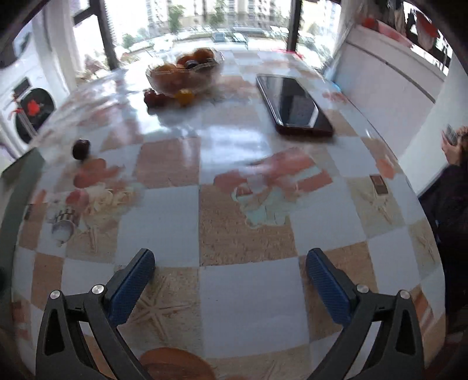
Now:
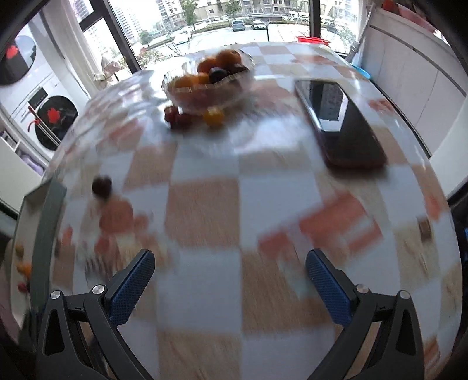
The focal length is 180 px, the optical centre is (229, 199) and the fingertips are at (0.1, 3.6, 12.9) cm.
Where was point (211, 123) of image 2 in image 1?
[182, 101]
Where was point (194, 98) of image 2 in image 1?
[170, 81]
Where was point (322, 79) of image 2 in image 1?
[282, 76]
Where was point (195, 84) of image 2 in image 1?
[173, 69]
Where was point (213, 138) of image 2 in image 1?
[184, 113]
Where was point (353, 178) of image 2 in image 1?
[303, 140]
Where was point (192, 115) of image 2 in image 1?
[167, 96]
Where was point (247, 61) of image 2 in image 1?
[218, 57]
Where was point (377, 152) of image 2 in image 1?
[324, 123]
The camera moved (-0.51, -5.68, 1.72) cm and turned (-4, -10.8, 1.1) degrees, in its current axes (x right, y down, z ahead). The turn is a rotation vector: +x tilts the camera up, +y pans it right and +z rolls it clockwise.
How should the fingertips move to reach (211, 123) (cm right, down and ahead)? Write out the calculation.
Same point in image 1: (182, 101)
Lens distortion: too large to triangulate
Depth by eye ≈ 18.5 cm
Right of the camera ≈ -2.0 cm
Down from the camera ≈ -8.4 cm
From the fingertips = (right, down, depth) − fingertips = (-2.0, -8.4, 18.5) − (0.1, 3.6, 12.9) = (-2.1, -12.0, 5.6) cm
Between the fingers? no
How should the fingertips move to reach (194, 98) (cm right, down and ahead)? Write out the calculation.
Same point in image 1: (170, 81)
Lens distortion: too large to triangulate
Depth by eye ≈ 18.2 cm
Right of the camera ≈ -4.1 cm
Down from the camera ≈ -11.7 cm
From the fingertips = (right, down, depth) − fingertips = (-4.1, -11.7, 18.2) − (0.1, 3.6, 12.9) = (-4.2, -15.3, 5.3) cm
Between the fingers? no
